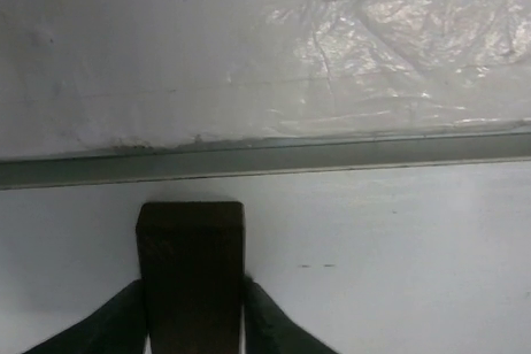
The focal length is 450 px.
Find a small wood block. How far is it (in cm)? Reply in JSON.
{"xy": [191, 283], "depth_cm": 13.2}
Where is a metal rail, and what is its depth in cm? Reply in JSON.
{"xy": [201, 162], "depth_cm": 12.4}
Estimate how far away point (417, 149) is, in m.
0.120
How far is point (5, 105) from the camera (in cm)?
11.3
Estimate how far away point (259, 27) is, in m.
0.101
